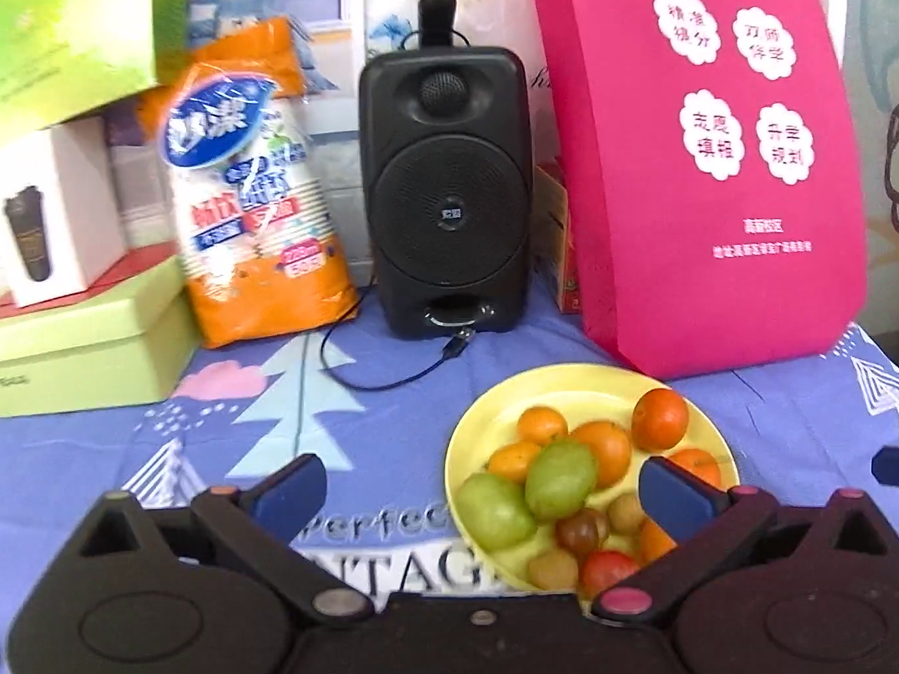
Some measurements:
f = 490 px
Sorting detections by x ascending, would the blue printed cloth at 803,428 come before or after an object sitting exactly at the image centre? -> after
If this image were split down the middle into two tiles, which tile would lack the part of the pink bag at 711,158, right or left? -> left
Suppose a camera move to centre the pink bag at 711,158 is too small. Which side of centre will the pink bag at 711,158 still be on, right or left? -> right
